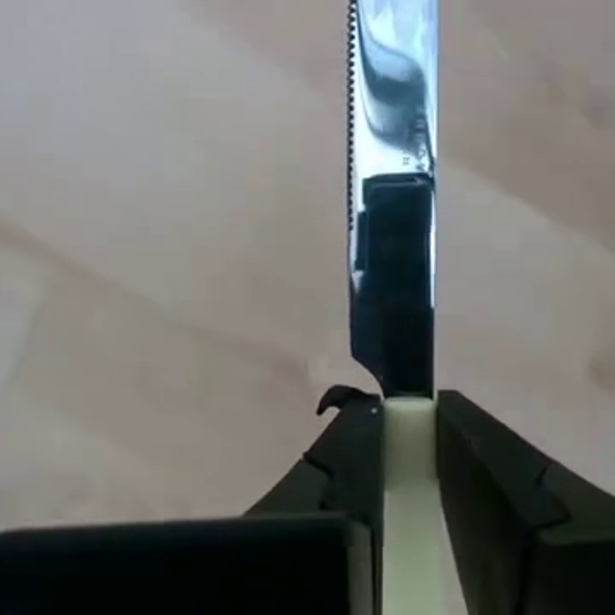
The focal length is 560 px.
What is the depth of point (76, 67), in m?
0.173
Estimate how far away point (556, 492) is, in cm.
6.6
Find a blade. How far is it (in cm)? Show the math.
Location: (392, 181)
Edges: (349, 198), (433, 198)
Apparent size = 433 - 349 = 84 px
Actual size ≈ 1.5 cm
Distance = focal length · actual size / apparent size = 560 · 1.5 / 84 = 10.0 cm
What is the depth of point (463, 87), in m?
0.186
